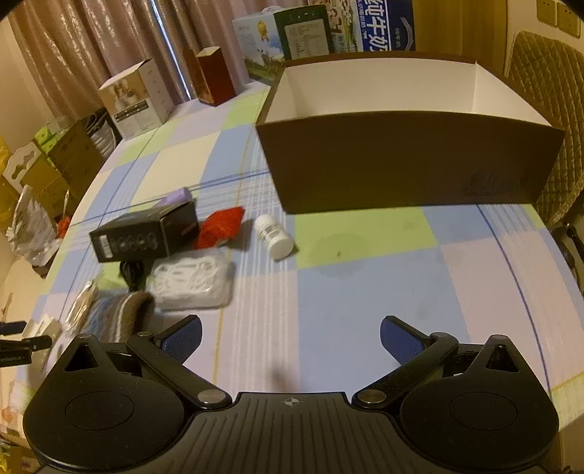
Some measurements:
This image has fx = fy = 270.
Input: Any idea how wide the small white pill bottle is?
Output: 2.4 cm
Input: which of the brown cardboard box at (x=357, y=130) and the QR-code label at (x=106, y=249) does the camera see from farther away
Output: the QR-code label
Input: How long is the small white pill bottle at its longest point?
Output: 5.3 cm
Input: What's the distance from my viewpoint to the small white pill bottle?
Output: 27.0 cm
